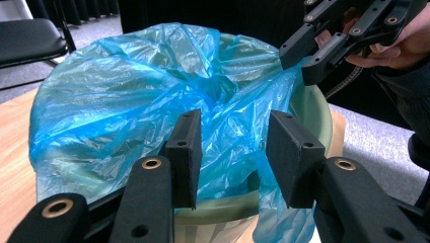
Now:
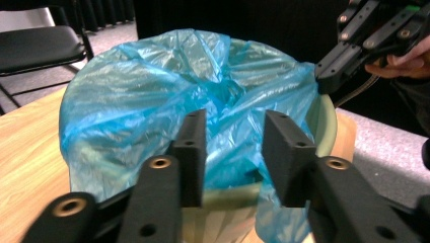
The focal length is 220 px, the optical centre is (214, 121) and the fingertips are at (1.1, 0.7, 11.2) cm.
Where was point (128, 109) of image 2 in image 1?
[108, 112]
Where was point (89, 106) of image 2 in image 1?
[64, 109]
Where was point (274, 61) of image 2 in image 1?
[266, 55]
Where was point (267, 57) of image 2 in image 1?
[258, 51]
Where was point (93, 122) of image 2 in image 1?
[68, 127]
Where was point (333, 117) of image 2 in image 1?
[327, 114]
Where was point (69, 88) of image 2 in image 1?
[41, 89]
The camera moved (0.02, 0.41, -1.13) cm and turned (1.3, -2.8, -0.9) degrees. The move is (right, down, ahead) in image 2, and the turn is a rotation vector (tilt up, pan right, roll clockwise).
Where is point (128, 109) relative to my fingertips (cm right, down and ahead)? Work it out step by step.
Match in image 1: (108, 112)
Lens distortion: small
Without the rotation = (108, 112) rotated by (-1.3, 2.8, 0.9) degrees = (121, 116)
Shift in x = 121 - 128 = -7 px, too small to triangulate
Depth by eye ≈ 15.7 cm
Right of the camera = (x - centre x) × depth / focal length = (128 - 214) × 15.7 / 220 = -6.1 cm
Down from the camera = (y - centre y) × depth / focal length = (109 - 121) × 15.7 / 220 = -0.9 cm
Offset = (right, down, depth) - fingertips = (-6.1, -0.9, 15.7) - (1.1, 0.7, 11.2) = (-7.2, -1.6, 4.5) cm
Between the fingers? no
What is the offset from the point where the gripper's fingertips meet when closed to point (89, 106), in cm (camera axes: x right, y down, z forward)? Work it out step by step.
Match in image 1: (64, 109)
Lens distortion: small
Without the rotation = (64, 109) rotated by (-1.3, 2.8, 0.9) degrees = (80, 112)
Shift in x = 80 - 89 = -9 px, too small to triangulate
Depth by eye ≈ 15.2 cm
Right of the camera = (x - centre x) × depth / focal length = (89 - 214) × 15.2 / 220 = -8.6 cm
Down from the camera = (y - centre y) × depth / focal length = (106 - 121) × 15.2 / 220 = -1.0 cm
Offset = (right, down, depth) - fingertips = (-8.6, -1.0, 15.2) - (1.1, 0.7, 11.2) = (-9.7, -1.7, 4.0) cm
Between the fingers? no
